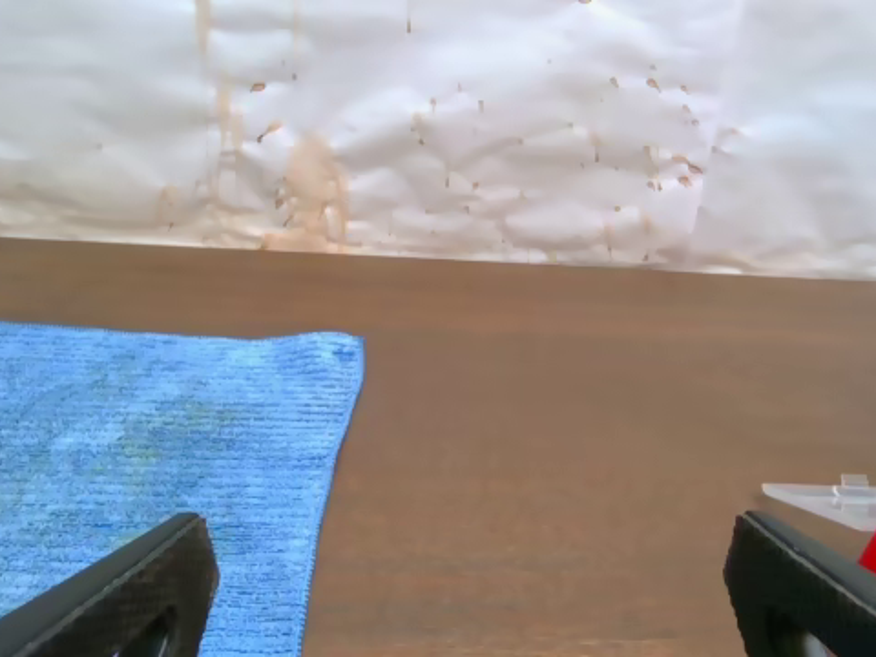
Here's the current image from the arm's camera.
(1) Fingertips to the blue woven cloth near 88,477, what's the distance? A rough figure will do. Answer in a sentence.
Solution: The separation between the fingertips and the blue woven cloth near 88,477 measures 31 cm.
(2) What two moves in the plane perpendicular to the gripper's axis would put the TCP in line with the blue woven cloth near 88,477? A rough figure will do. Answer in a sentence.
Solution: The in-plane displacement from the gripper axis to the blue woven cloth near 88,477 amounts to 21 cm left and 14 cm down.
